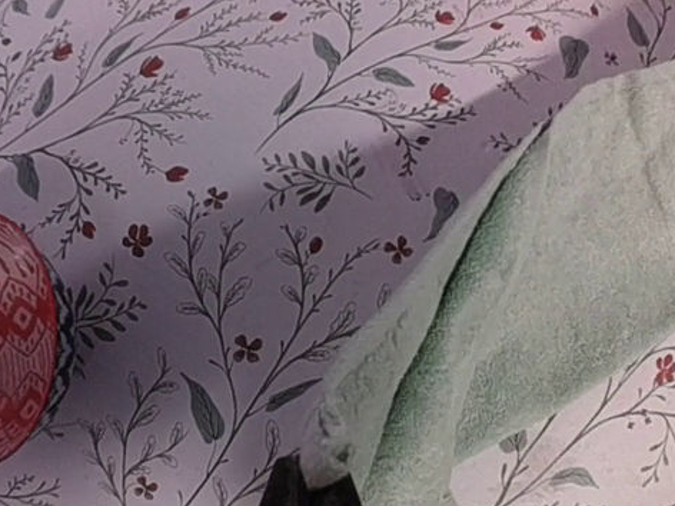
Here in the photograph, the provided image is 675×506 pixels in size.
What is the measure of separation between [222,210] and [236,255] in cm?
2.4

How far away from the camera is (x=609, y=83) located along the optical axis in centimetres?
21.4

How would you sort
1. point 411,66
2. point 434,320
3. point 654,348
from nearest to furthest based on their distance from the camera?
point 434,320
point 654,348
point 411,66

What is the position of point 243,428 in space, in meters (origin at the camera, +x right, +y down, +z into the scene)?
(-0.042, 0.080, 0.210)

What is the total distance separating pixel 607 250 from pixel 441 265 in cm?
8.7

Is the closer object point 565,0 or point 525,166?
point 525,166

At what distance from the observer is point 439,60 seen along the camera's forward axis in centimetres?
24.8

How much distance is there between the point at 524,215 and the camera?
0.652 ft

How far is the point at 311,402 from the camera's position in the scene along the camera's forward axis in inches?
8.34

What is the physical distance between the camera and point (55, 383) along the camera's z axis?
166mm

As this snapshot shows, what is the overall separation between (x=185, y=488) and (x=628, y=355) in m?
0.219

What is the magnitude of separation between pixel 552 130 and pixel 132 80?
0.750ft

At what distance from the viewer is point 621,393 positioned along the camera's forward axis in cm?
20.5

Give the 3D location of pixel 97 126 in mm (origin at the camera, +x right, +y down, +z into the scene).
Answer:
(-137, -72, 249)

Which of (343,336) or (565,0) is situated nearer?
(343,336)

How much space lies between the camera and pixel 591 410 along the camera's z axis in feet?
0.669

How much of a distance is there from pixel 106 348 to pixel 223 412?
0.223 ft

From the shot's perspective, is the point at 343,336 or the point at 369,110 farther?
the point at 369,110

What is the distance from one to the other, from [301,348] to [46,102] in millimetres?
217

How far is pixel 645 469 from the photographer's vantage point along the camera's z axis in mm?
195

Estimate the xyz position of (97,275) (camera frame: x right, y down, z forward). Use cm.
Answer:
(-12.2, 1.2, 22.9)

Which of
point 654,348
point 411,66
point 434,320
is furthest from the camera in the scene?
point 411,66

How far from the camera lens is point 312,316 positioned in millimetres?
221
